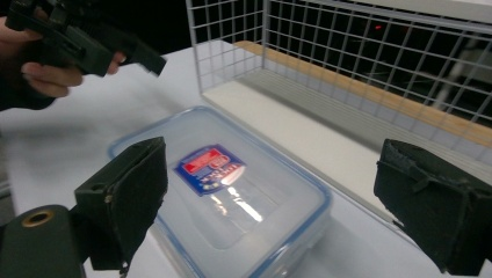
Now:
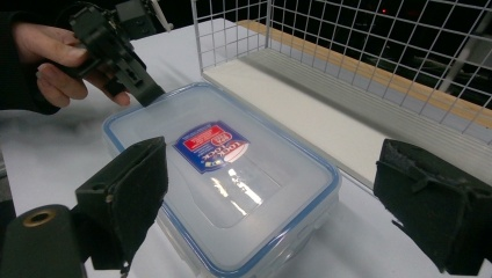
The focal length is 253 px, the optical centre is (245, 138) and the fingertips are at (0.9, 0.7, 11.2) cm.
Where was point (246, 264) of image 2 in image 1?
out of view
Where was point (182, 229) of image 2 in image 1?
[182, 251]
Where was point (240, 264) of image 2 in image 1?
out of view
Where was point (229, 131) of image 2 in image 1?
[226, 154]
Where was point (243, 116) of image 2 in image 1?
[239, 139]
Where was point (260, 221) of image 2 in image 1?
[258, 240]
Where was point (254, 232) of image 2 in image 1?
[252, 251]
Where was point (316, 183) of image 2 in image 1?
[310, 202]
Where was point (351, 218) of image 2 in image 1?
[345, 235]
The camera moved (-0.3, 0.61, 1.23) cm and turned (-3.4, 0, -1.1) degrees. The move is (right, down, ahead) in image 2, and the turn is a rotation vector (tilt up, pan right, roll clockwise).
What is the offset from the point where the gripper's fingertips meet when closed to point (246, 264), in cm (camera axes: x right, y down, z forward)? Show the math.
Same point in image 1: out of view, so can't triangulate
Depth: about 14.0 cm
Right of the camera = (x - centre x) * depth / focal length = (246 - 245) * 14.0 / 253 = 0.1 cm
Down from the camera = (y - centre y) * depth / focal length = (264 - 138) * 14.0 / 253 = 7.0 cm
From the fingertips = (right, down, depth) - fingertips = (0.1, 7.0, 14.0) - (0.9, 0.7, 11.2) = (-0.8, 6.3, 2.8) cm
Between the fingers? no
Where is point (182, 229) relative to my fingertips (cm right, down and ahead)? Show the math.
Same point in image 1: (182, 251)
Lens distortion: small
Without the rotation = (182, 251) rotated by (3.4, 0, 1.1) degrees = (182, 232)
Disparity in y = 232 - 229 = 3 px, too small to triangulate
Depth: about 15.5 cm
Right of the camera = (x - centre x) * depth / focal length = (182 - 245) * 15.5 / 253 = -3.9 cm
Down from the camera = (y - centre y) * depth / focal length = (229 - 138) * 15.5 / 253 = 5.6 cm
From the fingertips = (right, down, depth) - fingertips = (-3.9, 5.6, 15.5) - (0.9, 0.7, 11.2) = (-4.8, 4.9, 4.3) cm
Between the fingers? no
